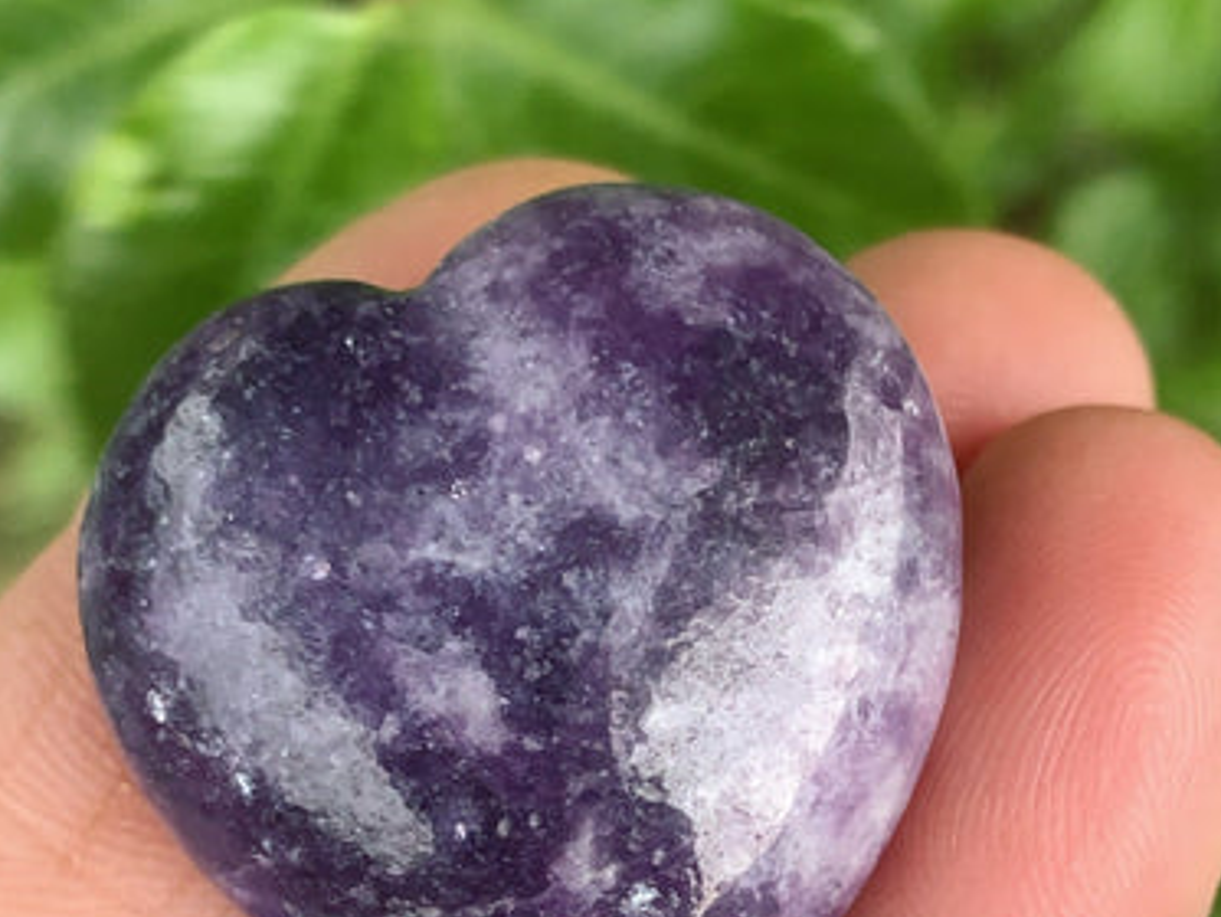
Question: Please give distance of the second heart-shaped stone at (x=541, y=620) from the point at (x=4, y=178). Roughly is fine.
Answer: 46 mm

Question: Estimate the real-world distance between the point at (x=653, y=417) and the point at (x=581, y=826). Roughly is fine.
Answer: 17 mm

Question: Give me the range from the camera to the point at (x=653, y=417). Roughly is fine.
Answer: 128 mm

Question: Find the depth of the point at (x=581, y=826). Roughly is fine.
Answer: 128 mm

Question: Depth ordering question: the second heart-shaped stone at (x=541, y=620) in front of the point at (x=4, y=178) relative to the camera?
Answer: Yes

